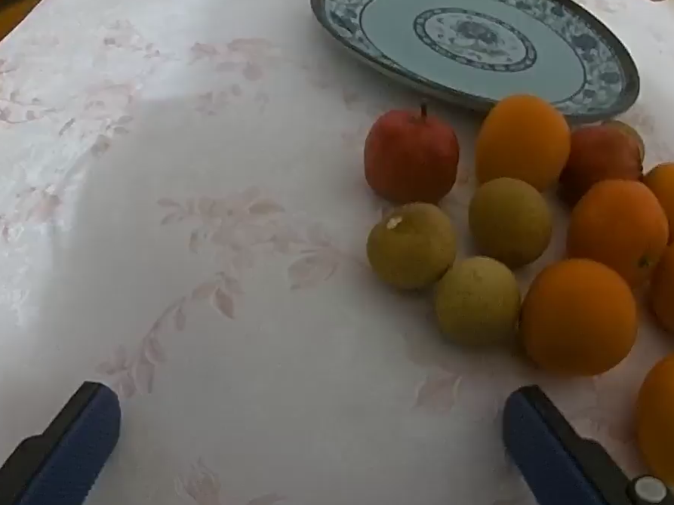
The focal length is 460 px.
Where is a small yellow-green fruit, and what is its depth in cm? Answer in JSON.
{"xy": [410, 247], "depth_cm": 11.9}
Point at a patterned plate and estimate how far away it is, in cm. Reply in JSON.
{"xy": [465, 32], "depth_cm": 21.6}
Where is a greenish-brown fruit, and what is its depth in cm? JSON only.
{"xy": [507, 213], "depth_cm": 12.4}
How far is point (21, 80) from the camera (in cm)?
20.6
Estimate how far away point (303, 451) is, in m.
0.11
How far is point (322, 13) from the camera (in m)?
0.20
